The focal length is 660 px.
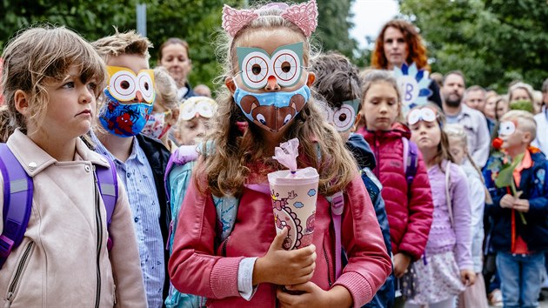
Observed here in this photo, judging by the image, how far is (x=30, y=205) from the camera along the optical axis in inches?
95.8

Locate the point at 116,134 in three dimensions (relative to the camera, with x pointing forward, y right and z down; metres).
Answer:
(3.57, -0.86, -0.11)

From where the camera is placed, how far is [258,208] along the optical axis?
8.40ft

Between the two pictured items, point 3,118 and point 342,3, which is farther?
point 342,3

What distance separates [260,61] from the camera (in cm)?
260

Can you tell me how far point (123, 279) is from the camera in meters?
2.74

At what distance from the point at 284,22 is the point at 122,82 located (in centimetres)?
125

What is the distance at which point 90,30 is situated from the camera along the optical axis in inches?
378

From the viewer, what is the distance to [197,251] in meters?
2.54

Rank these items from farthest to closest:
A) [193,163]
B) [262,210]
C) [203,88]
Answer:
[203,88], [193,163], [262,210]

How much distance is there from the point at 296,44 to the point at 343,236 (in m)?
0.81

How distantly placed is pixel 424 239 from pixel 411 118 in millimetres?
1443

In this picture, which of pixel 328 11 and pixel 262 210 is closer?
pixel 262 210

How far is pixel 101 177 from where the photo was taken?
2719mm

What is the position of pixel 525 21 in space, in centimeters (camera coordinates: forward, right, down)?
(2047, 785, -414)

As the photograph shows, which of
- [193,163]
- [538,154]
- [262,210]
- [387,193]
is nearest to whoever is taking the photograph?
[262,210]

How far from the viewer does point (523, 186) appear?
6766 millimetres

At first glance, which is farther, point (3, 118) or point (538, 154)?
point (538, 154)

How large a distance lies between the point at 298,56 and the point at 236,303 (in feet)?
3.28

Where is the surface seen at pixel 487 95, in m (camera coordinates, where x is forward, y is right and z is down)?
(12.05, 3.92, -1.08)

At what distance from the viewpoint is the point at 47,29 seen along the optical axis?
2758mm

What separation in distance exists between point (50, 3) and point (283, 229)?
7.79m

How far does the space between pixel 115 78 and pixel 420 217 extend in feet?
7.33
